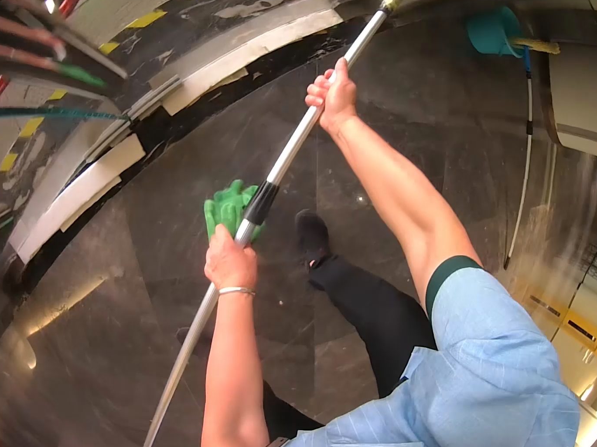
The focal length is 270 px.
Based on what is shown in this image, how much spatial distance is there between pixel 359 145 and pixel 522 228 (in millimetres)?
2079

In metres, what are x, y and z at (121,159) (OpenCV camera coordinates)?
(-0.495, -0.178, 0.615)

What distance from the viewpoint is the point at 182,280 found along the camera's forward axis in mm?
823

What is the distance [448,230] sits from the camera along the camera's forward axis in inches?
10.93

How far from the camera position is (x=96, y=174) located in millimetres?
599

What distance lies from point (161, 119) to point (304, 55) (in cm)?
45.2

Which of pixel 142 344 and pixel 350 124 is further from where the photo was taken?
pixel 142 344

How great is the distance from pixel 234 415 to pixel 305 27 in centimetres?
92.9

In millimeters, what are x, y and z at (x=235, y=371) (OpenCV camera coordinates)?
(-86, 201, 317)

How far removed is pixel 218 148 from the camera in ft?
2.349

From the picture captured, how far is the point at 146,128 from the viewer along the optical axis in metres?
0.615

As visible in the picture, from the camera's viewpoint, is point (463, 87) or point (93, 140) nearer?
point (93, 140)

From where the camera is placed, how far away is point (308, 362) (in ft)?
3.723

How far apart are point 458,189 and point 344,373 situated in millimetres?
1078

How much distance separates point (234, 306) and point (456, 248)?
1.023 ft

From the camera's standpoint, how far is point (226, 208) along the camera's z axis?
18.13 inches

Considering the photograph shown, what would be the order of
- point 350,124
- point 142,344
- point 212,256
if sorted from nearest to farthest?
1. point 350,124
2. point 212,256
3. point 142,344

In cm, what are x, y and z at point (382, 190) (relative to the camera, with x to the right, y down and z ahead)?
(11.5, -4.5, 35.1)

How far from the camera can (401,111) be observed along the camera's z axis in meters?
0.843

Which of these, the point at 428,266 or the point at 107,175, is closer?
the point at 428,266

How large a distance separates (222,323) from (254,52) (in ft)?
2.230

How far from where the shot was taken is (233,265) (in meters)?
0.408

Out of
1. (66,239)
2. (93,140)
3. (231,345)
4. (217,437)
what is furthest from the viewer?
(66,239)
